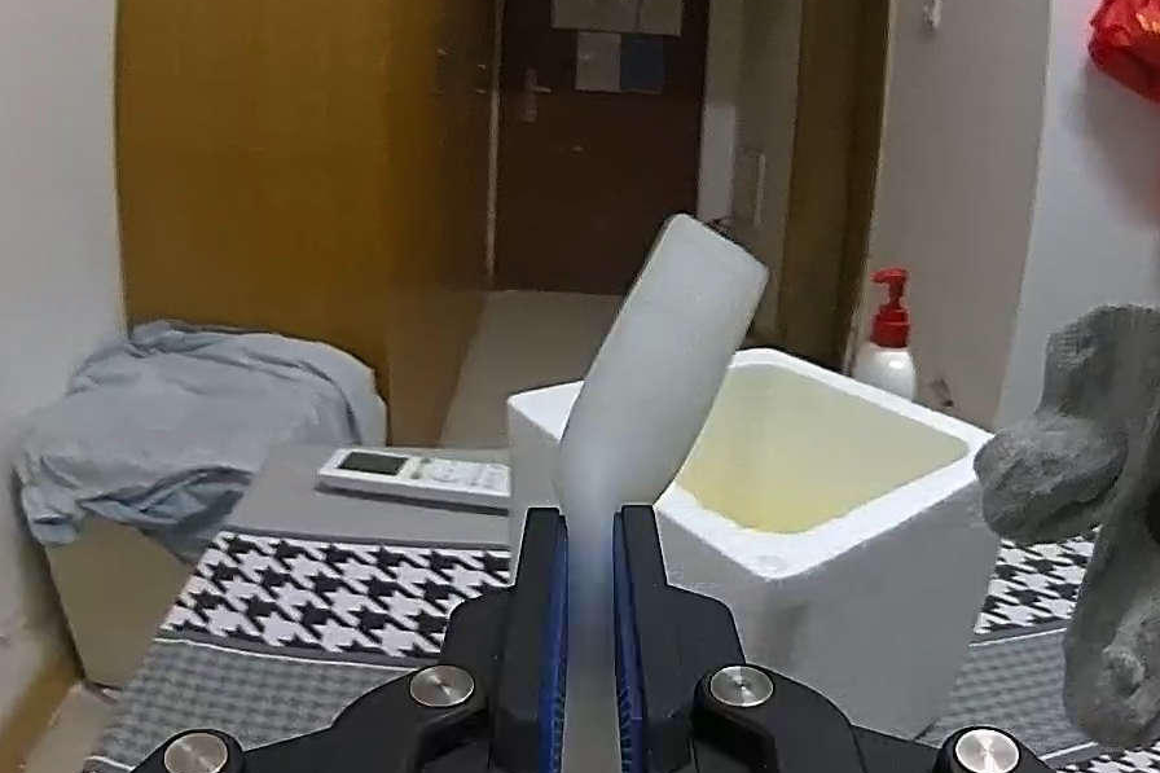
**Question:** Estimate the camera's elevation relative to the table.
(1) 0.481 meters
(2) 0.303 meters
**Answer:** (2) 0.303 meters

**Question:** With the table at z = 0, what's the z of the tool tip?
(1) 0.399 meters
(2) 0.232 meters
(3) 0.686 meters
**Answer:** (2) 0.232 meters

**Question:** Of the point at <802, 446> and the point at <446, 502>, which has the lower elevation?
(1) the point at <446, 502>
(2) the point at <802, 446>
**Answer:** (1) the point at <446, 502>

